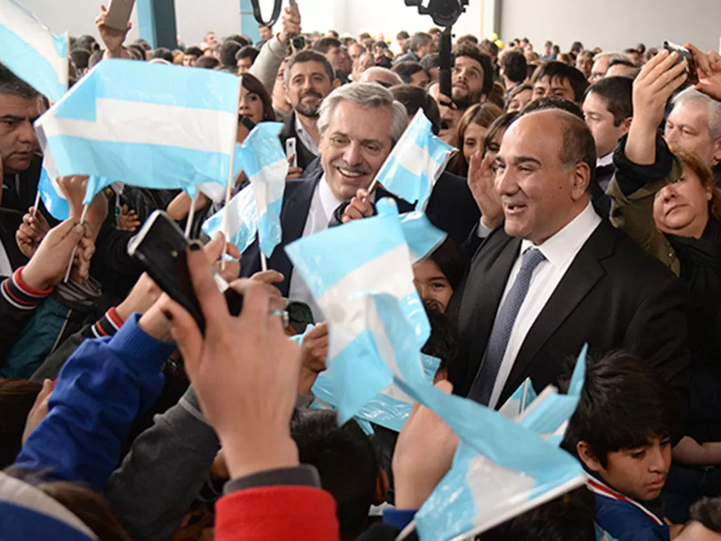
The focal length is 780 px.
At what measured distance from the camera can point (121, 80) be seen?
1680 millimetres

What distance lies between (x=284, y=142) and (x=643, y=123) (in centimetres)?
285

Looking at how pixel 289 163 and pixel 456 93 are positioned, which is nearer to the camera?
pixel 289 163

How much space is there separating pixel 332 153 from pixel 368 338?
198cm

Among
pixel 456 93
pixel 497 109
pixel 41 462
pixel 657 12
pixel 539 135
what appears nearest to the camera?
pixel 41 462

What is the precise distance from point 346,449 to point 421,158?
4.70 feet

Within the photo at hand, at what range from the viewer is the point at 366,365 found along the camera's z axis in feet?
3.72

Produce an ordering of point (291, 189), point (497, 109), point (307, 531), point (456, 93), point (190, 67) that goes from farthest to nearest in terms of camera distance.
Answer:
point (456, 93) → point (497, 109) → point (291, 189) → point (190, 67) → point (307, 531)

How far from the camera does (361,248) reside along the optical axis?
1222 millimetres

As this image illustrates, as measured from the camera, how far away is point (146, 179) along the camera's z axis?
5.48 ft

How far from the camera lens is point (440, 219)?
323 centimetres

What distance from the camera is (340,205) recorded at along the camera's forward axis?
2936mm

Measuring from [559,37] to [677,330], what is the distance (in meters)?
20.6

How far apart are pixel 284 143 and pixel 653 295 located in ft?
9.75

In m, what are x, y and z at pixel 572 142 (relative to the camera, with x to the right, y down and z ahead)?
(0.63, -0.38, 2.32)

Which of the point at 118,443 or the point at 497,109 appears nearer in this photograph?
the point at 118,443

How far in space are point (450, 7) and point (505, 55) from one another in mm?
3176

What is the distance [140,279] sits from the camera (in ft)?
5.27

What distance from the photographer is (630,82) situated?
365 centimetres

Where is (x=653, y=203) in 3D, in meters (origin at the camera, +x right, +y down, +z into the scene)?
(0.87, -0.20, 2.31)

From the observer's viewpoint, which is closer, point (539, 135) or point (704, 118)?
point (539, 135)

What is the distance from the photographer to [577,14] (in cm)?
2072

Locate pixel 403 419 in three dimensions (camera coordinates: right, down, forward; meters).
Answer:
(0.09, 0.30, 1.56)
